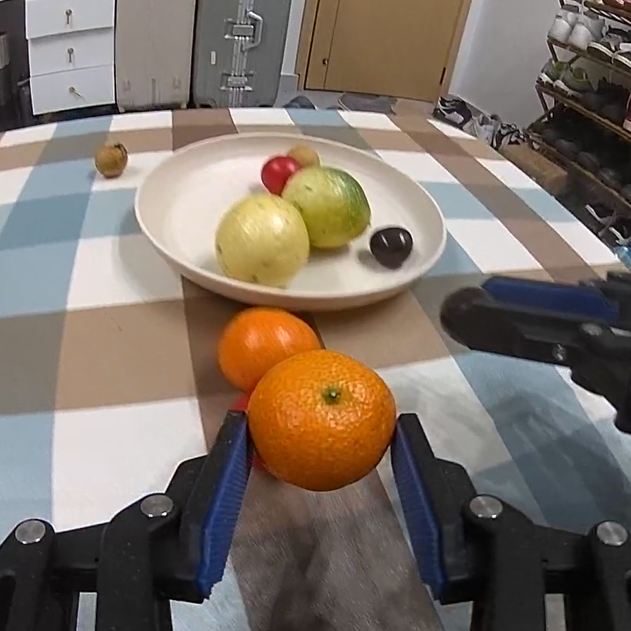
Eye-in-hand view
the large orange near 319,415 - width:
0.04 m
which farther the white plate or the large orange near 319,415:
The white plate
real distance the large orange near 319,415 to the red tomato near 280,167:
0.23 m
